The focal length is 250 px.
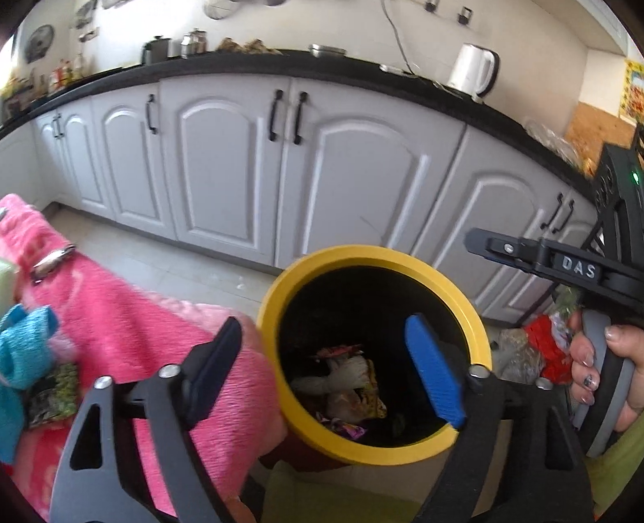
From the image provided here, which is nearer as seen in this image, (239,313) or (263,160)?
(239,313)

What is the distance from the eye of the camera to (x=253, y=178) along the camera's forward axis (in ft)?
2.08

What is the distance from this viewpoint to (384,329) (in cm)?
41.9

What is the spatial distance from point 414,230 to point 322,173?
0.940ft

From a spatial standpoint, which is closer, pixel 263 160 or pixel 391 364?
pixel 391 364

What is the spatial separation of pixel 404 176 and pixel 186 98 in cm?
59.5

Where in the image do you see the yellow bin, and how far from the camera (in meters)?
(372, 259), 0.340 meters

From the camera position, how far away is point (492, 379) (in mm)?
66

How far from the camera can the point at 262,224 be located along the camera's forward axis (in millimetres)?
731

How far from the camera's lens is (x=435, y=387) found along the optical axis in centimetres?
7.8

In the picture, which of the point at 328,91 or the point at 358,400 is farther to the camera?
the point at 328,91

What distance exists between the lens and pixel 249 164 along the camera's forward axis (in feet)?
1.99

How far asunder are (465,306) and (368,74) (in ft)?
1.49

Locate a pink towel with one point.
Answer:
[128, 321]

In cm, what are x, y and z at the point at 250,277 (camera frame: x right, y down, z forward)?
(-26.7, 6.0, 92.2)

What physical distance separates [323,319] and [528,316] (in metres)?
0.84

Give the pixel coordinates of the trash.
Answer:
(346, 382)

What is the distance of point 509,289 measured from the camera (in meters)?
0.71

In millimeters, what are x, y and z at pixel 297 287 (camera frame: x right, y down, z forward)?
(-28, 30, 293)

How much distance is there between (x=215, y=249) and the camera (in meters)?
0.85
